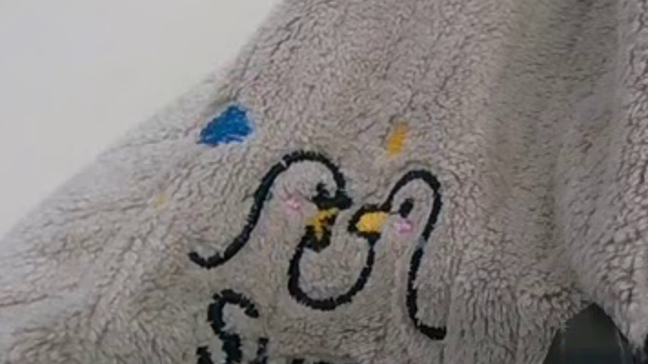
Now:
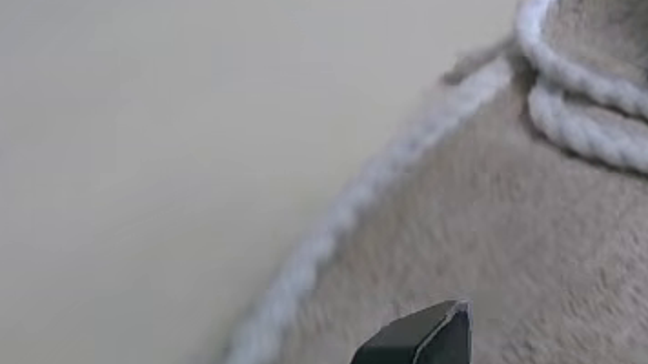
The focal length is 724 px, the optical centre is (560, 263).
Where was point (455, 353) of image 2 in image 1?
on the gripper
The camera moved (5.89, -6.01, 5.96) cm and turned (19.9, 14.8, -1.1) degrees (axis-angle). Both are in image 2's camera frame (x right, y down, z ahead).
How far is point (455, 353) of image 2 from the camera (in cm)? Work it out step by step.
Match in image 1: it moves with the camera, so can't triangulate
Estimated depth ≈ 10.1 cm
